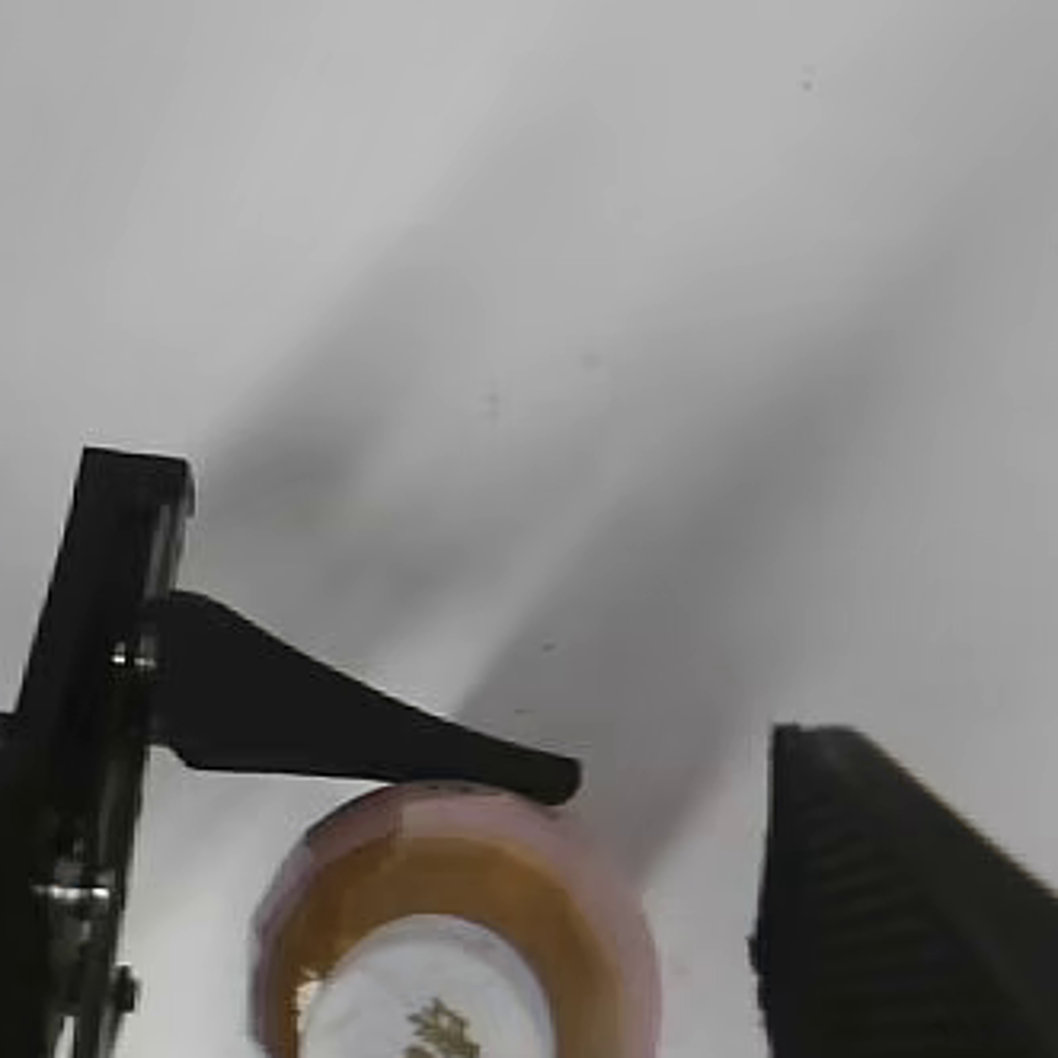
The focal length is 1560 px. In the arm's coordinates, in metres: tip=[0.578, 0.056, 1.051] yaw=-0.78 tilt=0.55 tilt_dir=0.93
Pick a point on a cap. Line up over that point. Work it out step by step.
Cap: pixel (426, 1050)
Where the gripper would land: (458, 776)
Error right in the picture ≈ -0.002 m
Error up in the picture ≈ -0.028 m
Picture right, in the arm's axes = (cos(yaw), sin(yaw)) = (cos(-0.78), sin(-0.78)) = (0.711, -0.703)
Picture up, in the arm's axes = (-sin(yaw), cos(yaw)) = (0.703, 0.711)
Move = error right · picture right + error up · picture up = -0.002 · (0.711, -0.703) + (-0.028) · (0.703, 0.711) = (-0.021, -0.019) m
New position = tip + move = (0.578, 0.056) + (-0.021, -0.019) = (0.557, 0.037) m
Distance to move = √((-0.021)² + (-0.019)²) = 0.028 m
Lined up before moving (within 0.02 m)? 0.028 ≥ 0.02, so no
